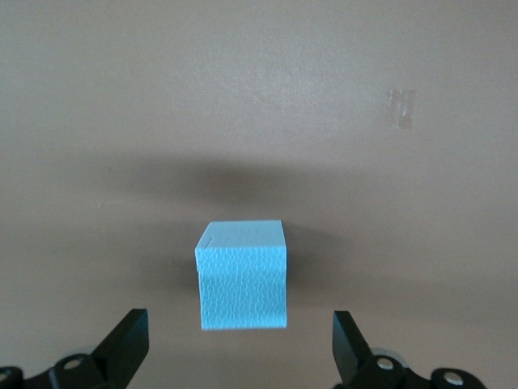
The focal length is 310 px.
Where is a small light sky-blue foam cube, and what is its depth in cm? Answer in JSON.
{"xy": [239, 254], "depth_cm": 20.5}
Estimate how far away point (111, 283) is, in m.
0.274
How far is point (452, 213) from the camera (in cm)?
26.2
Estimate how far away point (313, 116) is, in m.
0.242
